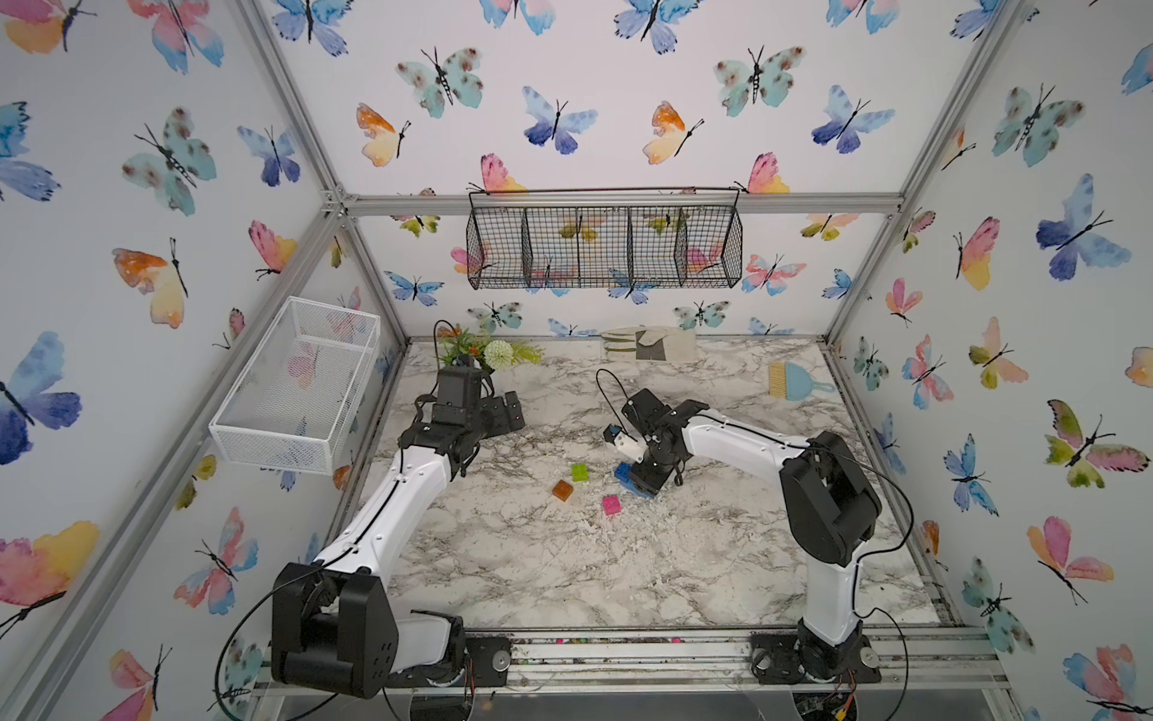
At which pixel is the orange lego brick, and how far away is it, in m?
(563, 491), 0.943 m
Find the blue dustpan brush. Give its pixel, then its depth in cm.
(787, 381), 114.0 cm
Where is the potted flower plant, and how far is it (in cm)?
(490, 354), 97.6 cm
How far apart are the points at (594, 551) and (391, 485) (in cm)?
47.7
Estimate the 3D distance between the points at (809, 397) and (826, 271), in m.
0.31
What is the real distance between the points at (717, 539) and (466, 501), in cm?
51.6
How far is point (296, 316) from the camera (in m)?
0.78
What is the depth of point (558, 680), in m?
0.74
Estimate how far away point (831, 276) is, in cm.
113.1
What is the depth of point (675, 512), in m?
0.92
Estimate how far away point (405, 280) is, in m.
1.13
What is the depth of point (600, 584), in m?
0.84
